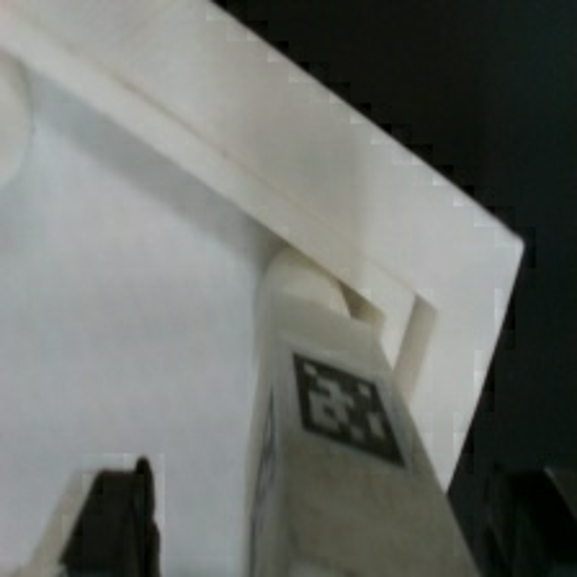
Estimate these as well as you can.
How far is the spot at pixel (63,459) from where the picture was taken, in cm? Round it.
16 cm
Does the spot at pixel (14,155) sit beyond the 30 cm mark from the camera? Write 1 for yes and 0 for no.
0
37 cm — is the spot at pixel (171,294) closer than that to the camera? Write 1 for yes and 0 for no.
1
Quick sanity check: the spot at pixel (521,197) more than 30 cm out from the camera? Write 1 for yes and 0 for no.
0
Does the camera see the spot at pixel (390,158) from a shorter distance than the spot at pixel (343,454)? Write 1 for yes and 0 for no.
0
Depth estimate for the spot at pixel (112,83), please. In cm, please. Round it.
11 cm
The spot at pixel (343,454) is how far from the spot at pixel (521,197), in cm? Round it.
11 cm
